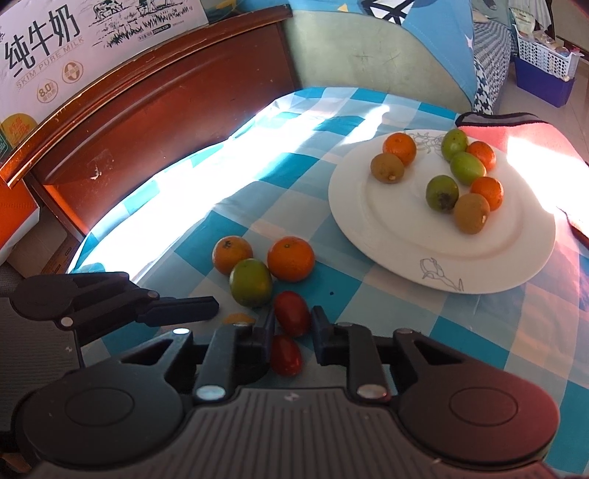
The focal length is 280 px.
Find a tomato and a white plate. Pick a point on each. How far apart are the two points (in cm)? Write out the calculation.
Tomato: pixel (291, 310), depth ~ 14.3 cm
White plate: pixel (389, 221), depth ~ 19.8 cm
Gap across the image ~ 9.1 cm
Depth gap = 19.8 - 14.3 = 5.5 cm
Straight-line distance = sqrt(gap across the image**2 + depth gap**2) = sqrt(9.1**2 + 5.5**2) = 10.6 cm
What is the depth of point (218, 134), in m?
0.382
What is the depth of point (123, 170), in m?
0.292
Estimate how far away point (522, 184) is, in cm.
17.9
